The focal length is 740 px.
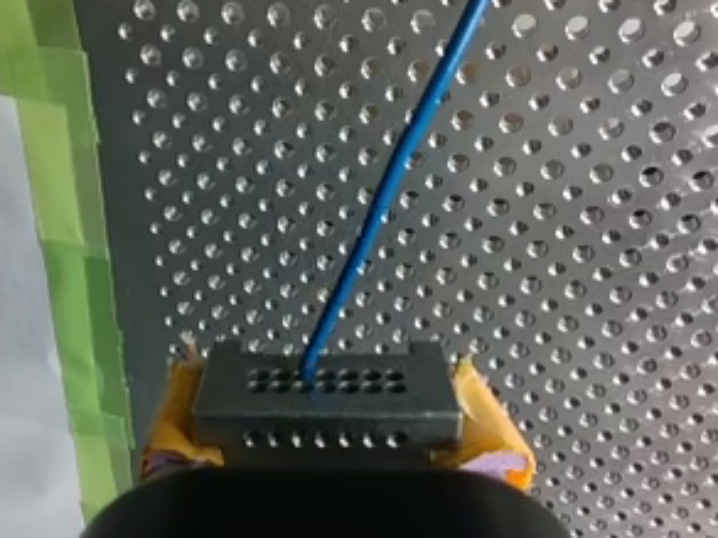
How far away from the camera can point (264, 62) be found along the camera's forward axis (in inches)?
12.74

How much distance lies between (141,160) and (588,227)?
214mm

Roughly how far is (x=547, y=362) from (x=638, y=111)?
134 millimetres

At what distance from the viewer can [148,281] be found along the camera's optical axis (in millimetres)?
399

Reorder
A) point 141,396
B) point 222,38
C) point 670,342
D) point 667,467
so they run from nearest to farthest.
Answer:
point 222,38 → point 670,342 → point 667,467 → point 141,396

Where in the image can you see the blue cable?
(394, 175)

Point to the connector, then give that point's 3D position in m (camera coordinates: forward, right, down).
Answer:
(325, 394), at (0.115, -0.005, 0.020)

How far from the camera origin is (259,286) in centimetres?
38.9

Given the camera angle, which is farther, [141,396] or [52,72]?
[141,396]

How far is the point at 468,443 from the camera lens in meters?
0.12

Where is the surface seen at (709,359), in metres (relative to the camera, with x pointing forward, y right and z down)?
(0.367, 0.168, 0.044)

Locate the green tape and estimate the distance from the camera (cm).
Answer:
(70, 214), 38.5 cm

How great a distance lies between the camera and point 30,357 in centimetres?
45.2

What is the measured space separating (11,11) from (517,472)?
0.32m

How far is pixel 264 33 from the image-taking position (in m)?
0.32

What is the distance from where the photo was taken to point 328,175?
347 mm

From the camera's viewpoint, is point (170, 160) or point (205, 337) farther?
point (205, 337)

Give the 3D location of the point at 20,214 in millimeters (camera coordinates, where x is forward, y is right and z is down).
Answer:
(393, -183, -29)

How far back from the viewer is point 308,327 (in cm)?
39.7

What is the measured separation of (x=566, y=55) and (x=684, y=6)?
1.72 inches
